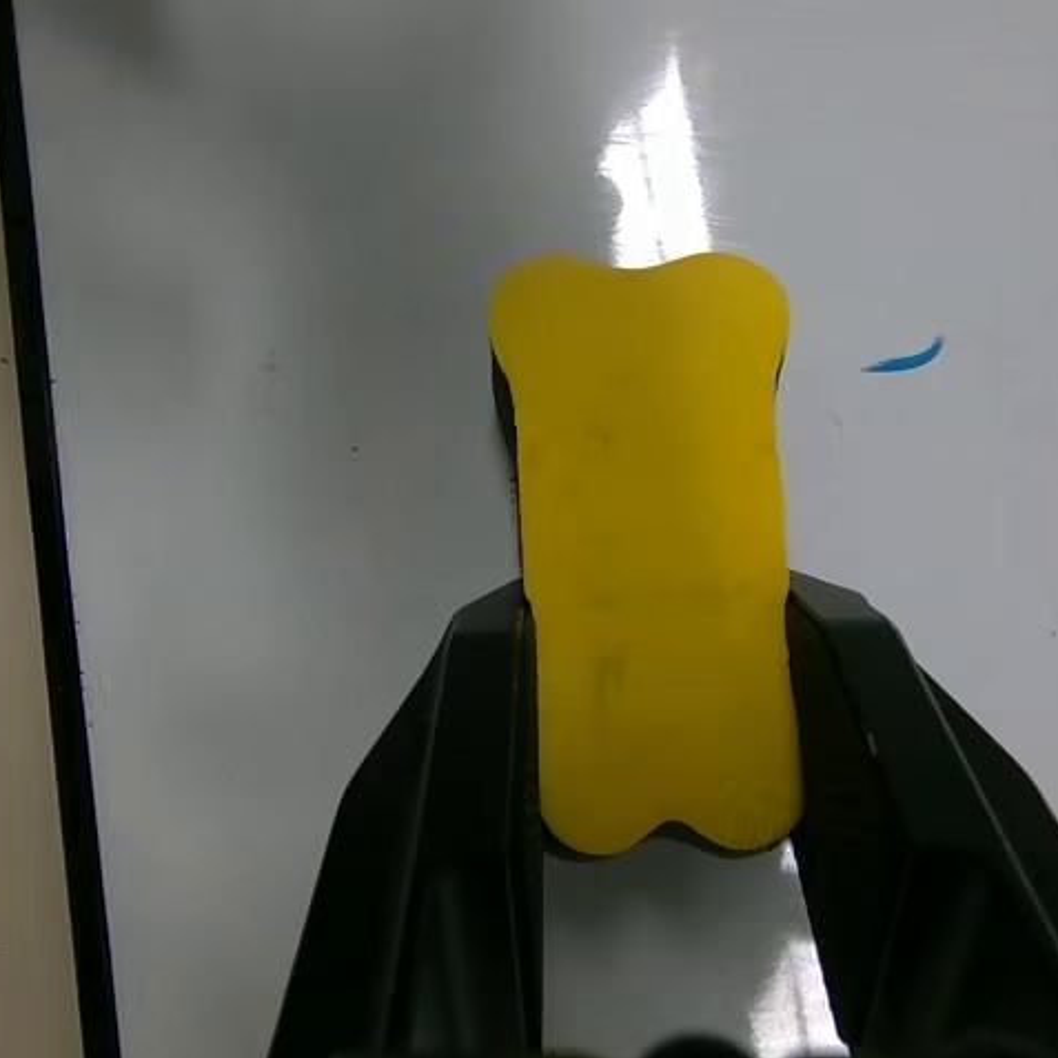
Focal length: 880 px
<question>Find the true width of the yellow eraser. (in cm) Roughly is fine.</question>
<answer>about 3 cm</answer>
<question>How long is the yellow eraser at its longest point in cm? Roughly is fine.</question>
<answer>about 6 cm</answer>
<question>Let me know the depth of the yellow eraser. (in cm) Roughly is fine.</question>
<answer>about 9 cm</answer>
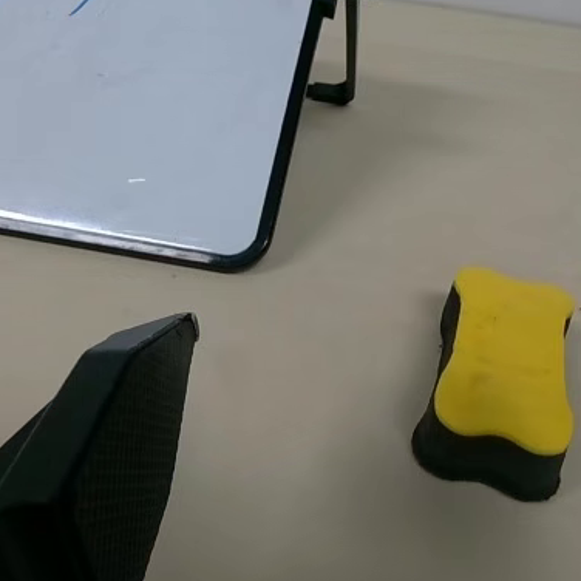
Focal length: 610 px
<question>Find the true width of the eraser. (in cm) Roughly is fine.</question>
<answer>about 4 cm</answer>
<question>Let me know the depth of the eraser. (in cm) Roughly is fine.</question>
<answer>about 18 cm</answer>
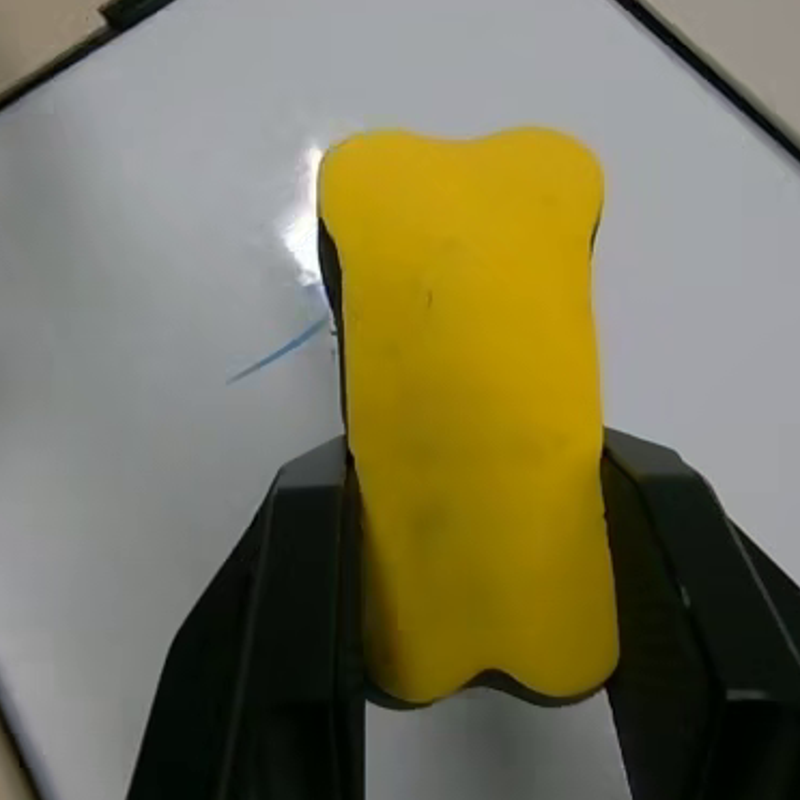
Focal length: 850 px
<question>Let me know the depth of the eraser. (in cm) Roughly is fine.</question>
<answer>about 9 cm</answer>
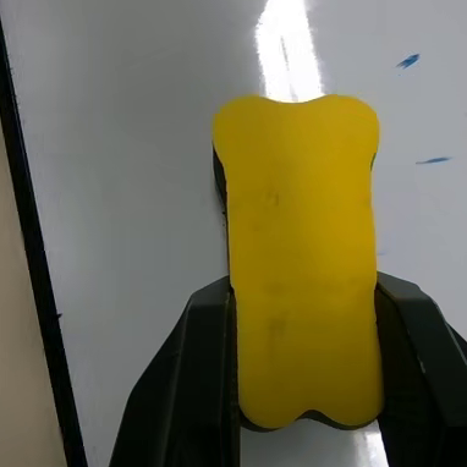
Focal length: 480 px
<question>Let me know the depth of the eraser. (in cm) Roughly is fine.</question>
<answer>about 9 cm</answer>
